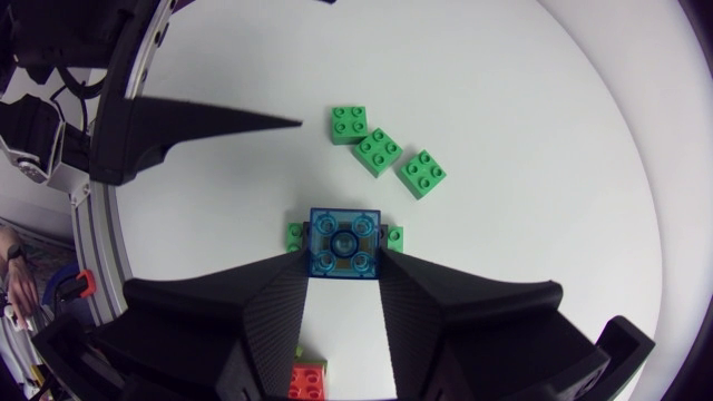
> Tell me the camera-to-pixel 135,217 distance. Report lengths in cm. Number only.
22.2
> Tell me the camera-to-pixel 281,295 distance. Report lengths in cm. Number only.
6.4
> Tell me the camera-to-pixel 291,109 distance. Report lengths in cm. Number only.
25.0
